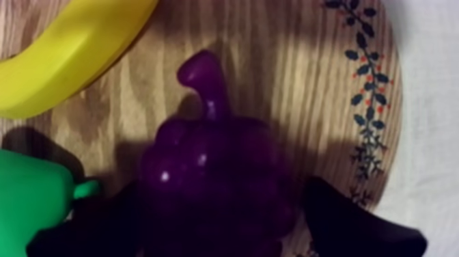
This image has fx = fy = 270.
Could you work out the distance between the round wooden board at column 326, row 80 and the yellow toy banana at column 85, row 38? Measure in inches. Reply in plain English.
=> It's about 4.2 inches.
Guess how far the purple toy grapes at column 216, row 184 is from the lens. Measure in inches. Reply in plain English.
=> Looks like 3.3 inches.
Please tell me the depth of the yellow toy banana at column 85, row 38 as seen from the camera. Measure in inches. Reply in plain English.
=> 3.4 inches.
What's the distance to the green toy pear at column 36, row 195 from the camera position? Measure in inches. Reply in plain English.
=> The camera is 3.8 inches from the green toy pear at column 36, row 195.
